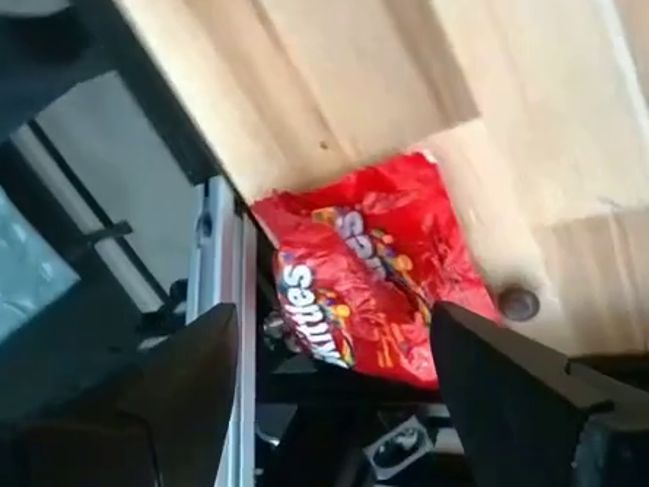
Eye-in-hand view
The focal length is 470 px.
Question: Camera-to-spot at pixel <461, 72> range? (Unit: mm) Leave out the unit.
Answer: 125

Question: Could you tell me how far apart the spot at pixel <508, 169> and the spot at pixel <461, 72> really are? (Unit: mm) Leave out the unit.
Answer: 30

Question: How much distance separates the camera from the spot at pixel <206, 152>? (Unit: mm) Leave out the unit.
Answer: 178

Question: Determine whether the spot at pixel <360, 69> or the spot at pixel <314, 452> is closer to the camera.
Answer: spot at pixel <360, 69>

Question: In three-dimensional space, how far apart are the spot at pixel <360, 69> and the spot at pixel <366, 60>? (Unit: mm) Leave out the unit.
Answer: 3

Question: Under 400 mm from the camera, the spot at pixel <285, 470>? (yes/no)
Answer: Yes.

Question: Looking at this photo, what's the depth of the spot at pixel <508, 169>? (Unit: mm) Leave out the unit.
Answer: 134

